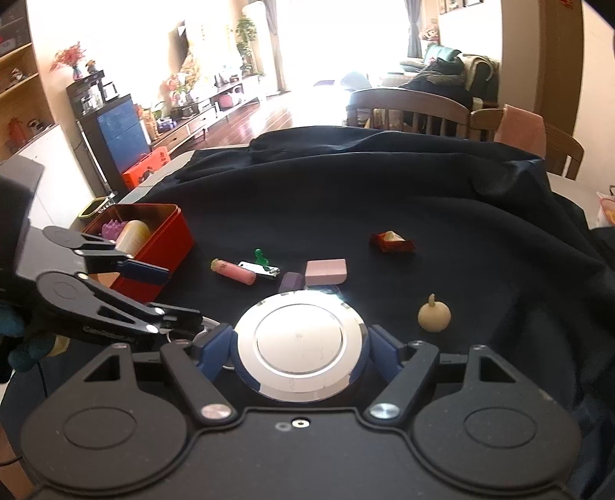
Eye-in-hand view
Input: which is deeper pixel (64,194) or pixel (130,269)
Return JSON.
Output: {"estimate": "pixel (64,194)"}
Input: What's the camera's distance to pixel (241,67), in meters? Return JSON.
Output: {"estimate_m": 3.49}
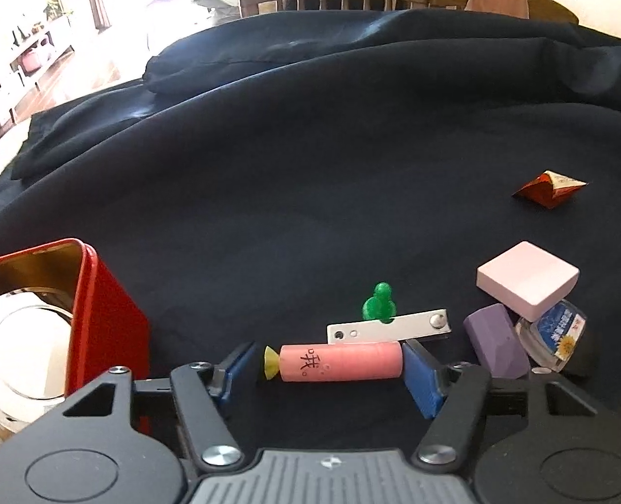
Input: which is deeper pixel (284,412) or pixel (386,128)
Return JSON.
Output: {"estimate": "pixel (386,128)"}
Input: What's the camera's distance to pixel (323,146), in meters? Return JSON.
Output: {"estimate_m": 0.24}
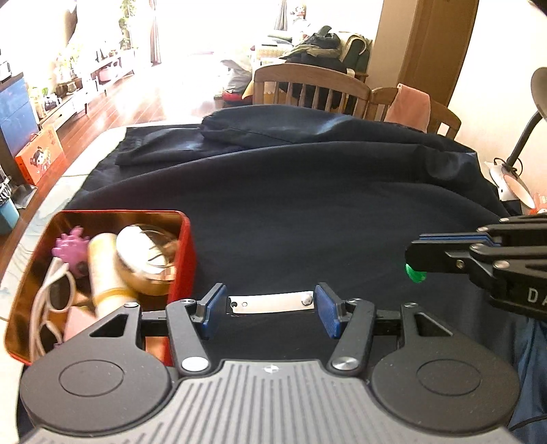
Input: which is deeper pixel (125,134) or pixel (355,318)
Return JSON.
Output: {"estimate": "pixel (125,134)"}
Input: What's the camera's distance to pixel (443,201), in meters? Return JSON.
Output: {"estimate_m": 0.36}
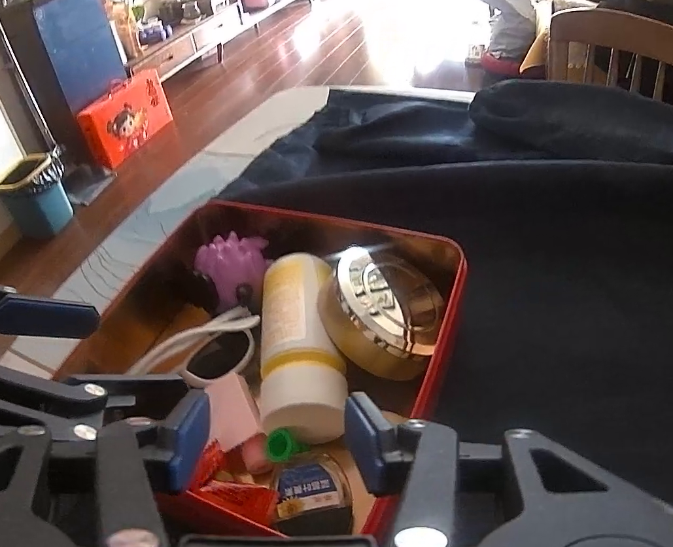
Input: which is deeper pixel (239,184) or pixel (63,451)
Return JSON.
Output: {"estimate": "pixel (239,184)"}
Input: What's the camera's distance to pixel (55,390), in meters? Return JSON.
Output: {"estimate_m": 0.12}
